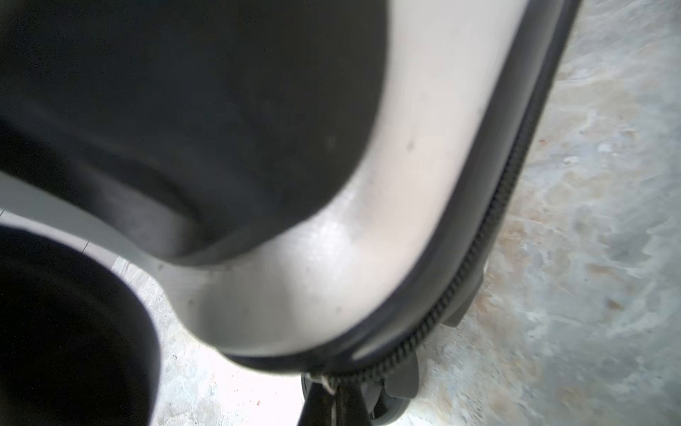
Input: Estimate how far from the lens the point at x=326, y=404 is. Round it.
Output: Roughly 7 cm from the viewpoint.
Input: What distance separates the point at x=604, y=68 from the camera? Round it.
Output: Around 16 cm.
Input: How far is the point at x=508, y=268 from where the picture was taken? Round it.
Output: Close to 15 cm.
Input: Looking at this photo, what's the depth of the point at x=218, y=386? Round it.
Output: It's 23 cm away.
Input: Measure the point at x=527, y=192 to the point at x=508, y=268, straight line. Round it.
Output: 5 cm
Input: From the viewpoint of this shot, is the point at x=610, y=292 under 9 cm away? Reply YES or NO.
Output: NO
